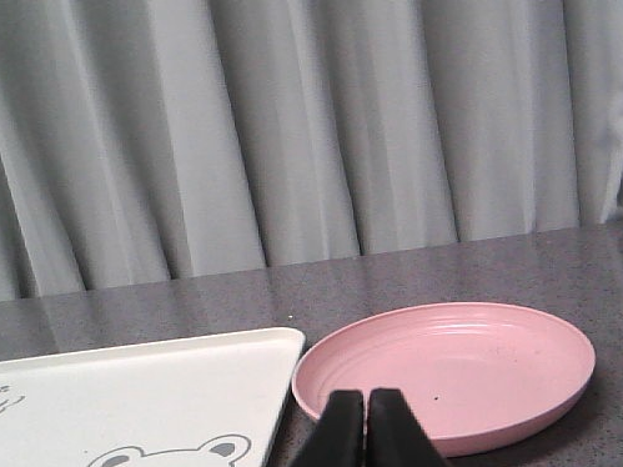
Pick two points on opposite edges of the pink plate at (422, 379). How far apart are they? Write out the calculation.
Actual size ~ 19.0 cm
Endpoints: (292, 379), (587, 379)
Apparent size = 587 - 292 = 295 px
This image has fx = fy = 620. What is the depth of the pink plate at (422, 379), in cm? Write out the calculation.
Depth = focal length * actual size / apparent size = 620 * 19.0 / 295 = 39.9 cm
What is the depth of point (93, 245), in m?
0.85
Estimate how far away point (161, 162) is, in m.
0.81
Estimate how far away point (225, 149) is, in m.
0.78
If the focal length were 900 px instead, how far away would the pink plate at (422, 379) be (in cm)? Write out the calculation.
Depth = focal length * actual size / apparent size = 900 * 19.0 / 295 = 58.0 cm
